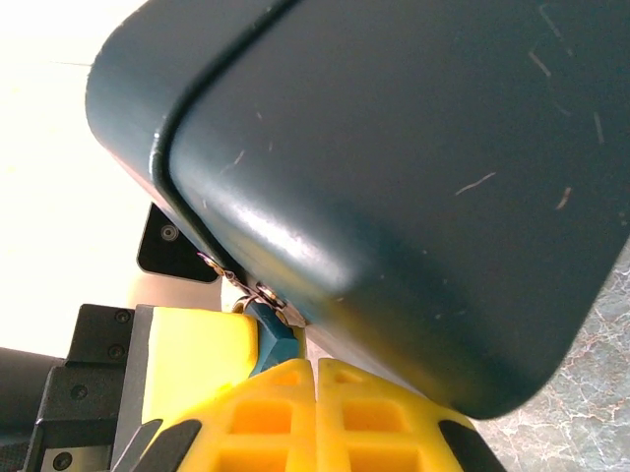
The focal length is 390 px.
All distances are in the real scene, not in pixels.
1. Based on this photo, what's the distance between pixel (x=207, y=362) and pixel (x=234, y=85)? A rough figure will do.
84 mm
2. Which has the larger depth value, the teal padlock at (x=270, y=339) or pixel (x=402, y=415)?
the teal padlock at (x=270, y=339)
3. Based on this photo, what's the distance between pixel (x=231, y=269) and the teal padlock at (x=270, y=339)? A rough figure will do.
23 mm
4. Depth check: is pixel (x=168, y=198) in front of pixel (x=147, y=393) from the camera's point of view? Answer yes or no.
yes
5. Does the gap between the lens and pixel (x=278, y=404) exceed 200 mm? Answer yes or no.
no
6. What's the z-distance of pixel (x=231, y=269) from the camera? A rough figure will do.
113 mm
7. Checking: how far is pixel (x=278, y=404) from pixel (x=402, y=415)? A rough figure will do.
23 mm
8. Depth-wise, pixel (x=207, y=362) or pixel (x=234, y=85): which comes first?
pixel (x=234, y=85)
